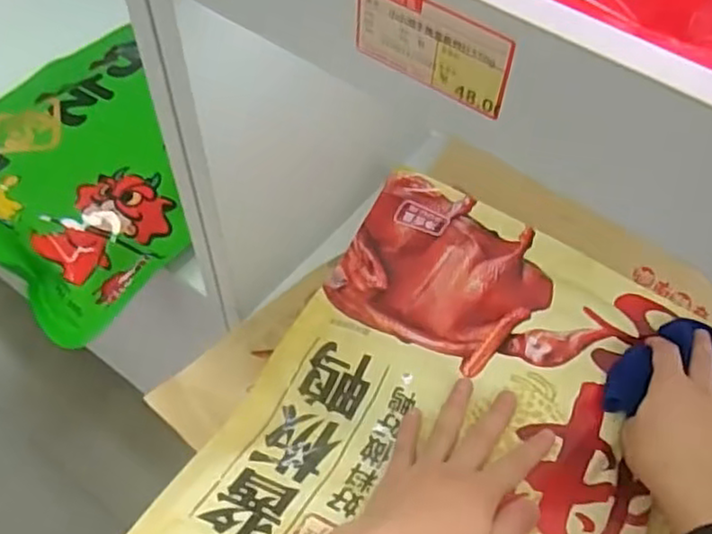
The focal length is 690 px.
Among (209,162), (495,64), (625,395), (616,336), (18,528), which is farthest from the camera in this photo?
(18,528)

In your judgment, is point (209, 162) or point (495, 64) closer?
point (495, 64)

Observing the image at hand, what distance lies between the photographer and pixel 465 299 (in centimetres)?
57.4

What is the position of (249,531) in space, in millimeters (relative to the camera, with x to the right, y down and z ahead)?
(-69, 172, 459)

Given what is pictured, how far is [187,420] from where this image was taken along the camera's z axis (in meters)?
0.549

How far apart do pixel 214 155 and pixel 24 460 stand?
3.290 feet

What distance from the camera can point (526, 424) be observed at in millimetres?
509

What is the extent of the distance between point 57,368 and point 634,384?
1043 mm

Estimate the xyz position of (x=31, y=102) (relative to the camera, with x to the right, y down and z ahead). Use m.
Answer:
(-0.359, -0.182, 0.777)

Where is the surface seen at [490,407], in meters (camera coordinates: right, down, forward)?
(0.101, 0.105, 0.516)

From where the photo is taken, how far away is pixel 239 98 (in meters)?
0.466

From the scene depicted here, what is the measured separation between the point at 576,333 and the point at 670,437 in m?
0.120

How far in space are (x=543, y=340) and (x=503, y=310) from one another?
40mm

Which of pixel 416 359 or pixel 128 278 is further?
pixel 128 278

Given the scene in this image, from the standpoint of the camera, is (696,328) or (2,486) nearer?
(696,328)

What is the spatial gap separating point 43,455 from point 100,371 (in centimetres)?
17.7

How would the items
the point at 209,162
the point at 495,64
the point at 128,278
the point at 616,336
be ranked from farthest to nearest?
the point at 128,278 → the point at 616,336 → the point at 209,162 → the point at 495,64

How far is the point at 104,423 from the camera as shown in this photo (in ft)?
3.975

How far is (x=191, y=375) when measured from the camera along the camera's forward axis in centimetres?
57.6

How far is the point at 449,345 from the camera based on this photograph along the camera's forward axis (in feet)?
1.803

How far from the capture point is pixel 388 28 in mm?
276

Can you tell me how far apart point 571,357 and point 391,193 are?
22.2 cm

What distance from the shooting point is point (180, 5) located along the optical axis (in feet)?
1.205
